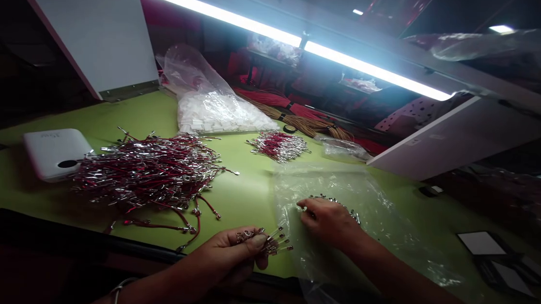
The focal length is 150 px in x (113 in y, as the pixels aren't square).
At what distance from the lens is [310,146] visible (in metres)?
0.553

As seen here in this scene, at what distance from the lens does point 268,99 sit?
707 mm

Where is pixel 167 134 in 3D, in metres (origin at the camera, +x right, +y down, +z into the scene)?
(-0.293, -0.064, 0.441)

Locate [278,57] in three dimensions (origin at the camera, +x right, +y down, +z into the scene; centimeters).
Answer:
(9.9, -143.6, 188.3)

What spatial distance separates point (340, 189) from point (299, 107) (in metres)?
0.507

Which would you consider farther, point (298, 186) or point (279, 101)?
point (279, 101)

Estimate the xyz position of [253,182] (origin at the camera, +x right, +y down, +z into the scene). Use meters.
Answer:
(-0.041, 0.099, 0.364)

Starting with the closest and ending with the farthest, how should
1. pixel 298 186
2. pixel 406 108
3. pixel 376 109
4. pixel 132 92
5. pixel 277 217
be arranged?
pixel 277 217 < pixel 298 186 < pixel 132 92 < pixel 406 108 < pixel 376 109

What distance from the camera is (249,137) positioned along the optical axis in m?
0.492

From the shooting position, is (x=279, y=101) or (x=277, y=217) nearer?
(x=277, y=217)

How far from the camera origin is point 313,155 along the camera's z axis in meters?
0.516

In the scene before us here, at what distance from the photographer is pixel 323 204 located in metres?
0.254

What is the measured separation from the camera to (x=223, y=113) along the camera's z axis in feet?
1.456

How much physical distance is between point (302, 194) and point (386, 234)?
0.741ft

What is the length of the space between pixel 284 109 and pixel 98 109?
0.625 m

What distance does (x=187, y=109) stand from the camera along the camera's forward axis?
43.2 cm

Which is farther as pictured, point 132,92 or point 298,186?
point 132,92

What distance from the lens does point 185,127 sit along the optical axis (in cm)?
40.5

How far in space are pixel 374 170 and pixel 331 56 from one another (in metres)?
0.501

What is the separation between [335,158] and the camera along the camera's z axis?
0.539 metres

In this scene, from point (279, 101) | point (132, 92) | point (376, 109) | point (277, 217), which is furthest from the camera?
point (376, 109)

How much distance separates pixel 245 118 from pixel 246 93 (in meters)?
0.338

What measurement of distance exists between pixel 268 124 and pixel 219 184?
0.325 meters
